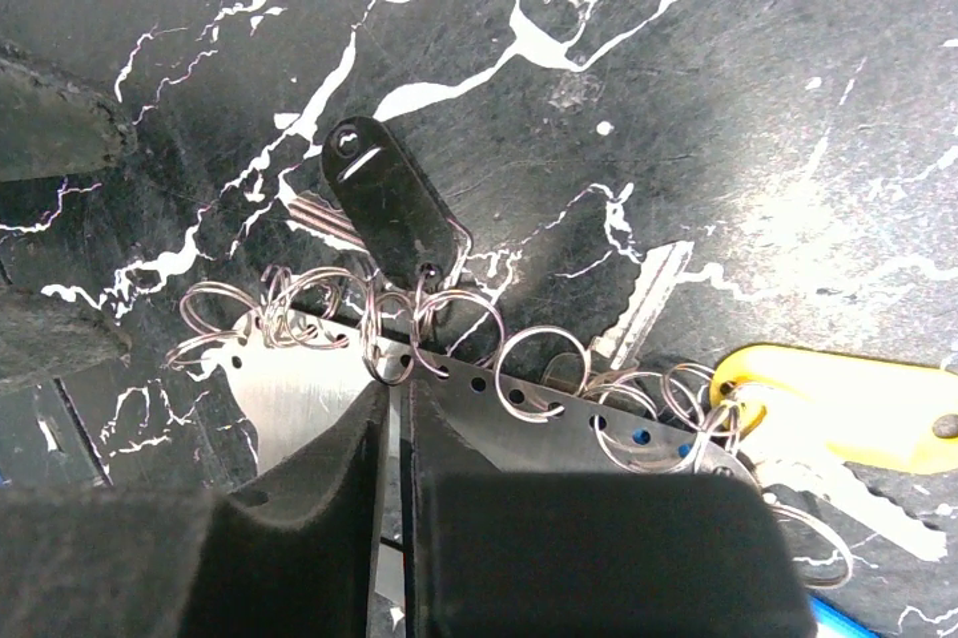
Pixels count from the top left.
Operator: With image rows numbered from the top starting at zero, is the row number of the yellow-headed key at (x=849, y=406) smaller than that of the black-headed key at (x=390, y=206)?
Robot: no
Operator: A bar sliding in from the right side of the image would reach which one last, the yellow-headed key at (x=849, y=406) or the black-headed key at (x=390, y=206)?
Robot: the black-headed key
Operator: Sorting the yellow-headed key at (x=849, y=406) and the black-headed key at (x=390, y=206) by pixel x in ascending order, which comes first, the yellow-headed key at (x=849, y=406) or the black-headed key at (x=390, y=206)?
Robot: the black-headed key
